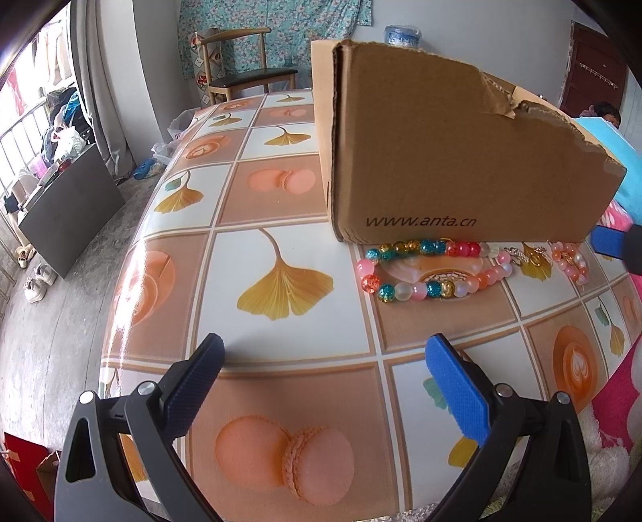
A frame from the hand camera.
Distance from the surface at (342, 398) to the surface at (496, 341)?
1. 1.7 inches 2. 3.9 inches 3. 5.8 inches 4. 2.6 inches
2
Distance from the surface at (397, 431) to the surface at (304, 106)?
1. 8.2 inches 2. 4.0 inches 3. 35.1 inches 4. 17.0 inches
4
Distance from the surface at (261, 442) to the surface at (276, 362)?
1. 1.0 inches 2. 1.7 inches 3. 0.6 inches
2
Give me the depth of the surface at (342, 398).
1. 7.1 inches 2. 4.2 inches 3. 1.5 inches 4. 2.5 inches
2
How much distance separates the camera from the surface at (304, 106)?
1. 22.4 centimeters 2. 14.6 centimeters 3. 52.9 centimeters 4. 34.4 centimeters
4
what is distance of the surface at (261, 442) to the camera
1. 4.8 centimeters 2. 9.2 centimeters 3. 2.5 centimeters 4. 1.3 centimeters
2
